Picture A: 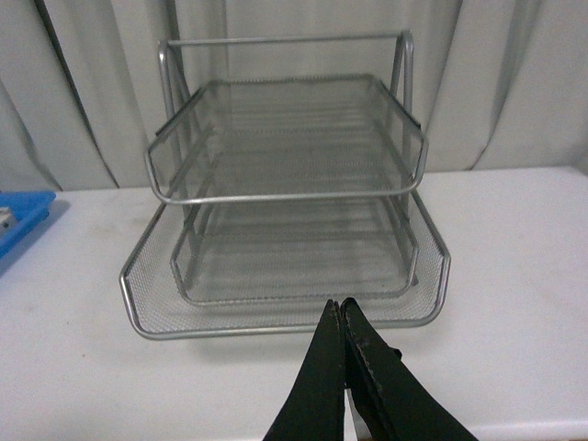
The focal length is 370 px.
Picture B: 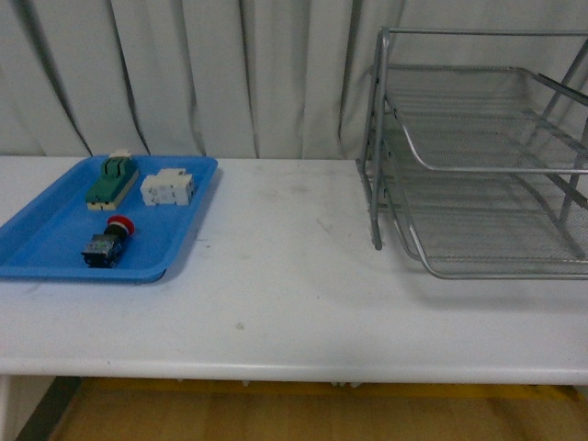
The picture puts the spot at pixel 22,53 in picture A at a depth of 517 millimetres.
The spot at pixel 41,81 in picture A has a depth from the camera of 541 millimetres.
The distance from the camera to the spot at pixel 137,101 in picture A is 558 millimetres.
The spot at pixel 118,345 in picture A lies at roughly 390 millimetres from the camera.
